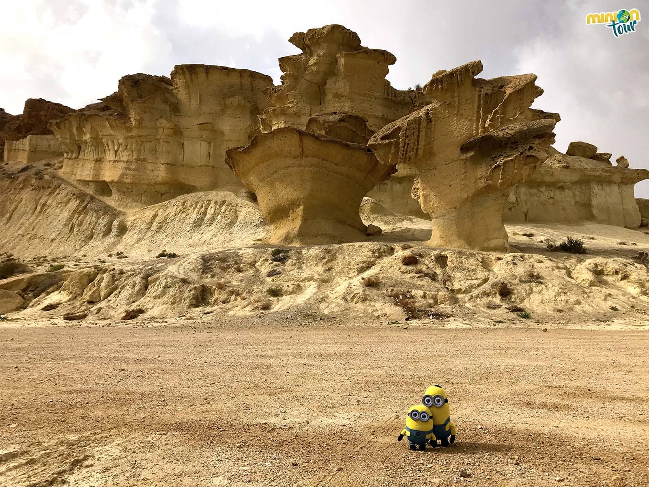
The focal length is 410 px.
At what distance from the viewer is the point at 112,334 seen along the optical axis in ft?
29.9

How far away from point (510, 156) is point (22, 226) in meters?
30.1

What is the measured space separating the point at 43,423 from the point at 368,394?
2.93 meters

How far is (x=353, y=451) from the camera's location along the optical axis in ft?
9.53

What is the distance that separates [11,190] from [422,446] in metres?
35.7

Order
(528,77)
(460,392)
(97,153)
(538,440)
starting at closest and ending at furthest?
(538,440) < (460,392) < (528,77) < (97,153)

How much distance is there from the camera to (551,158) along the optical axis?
2638cm

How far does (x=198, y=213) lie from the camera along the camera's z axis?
83.1 ft

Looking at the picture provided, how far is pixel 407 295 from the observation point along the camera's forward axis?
456 inches

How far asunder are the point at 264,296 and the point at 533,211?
2028cm

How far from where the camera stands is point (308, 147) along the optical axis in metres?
18.8

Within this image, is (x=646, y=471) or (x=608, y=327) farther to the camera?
(x=608, y=327)

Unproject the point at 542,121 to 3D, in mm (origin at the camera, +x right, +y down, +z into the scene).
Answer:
(7526, -4200, 14008)

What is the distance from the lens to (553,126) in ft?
45.1

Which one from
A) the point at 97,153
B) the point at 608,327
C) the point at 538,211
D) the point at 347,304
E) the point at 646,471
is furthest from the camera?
the point at 97,153

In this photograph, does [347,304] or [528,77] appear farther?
[528,77]

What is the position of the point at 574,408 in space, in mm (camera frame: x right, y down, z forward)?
(2230, 1470, 3625)

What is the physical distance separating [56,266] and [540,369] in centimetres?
1934

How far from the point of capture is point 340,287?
12523mm

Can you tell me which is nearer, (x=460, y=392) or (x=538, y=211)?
(x=460, y=392)

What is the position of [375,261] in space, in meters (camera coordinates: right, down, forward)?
(1.76, 0.63, 14.17)

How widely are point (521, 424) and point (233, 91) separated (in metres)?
31.3

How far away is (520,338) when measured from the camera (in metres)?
7.51
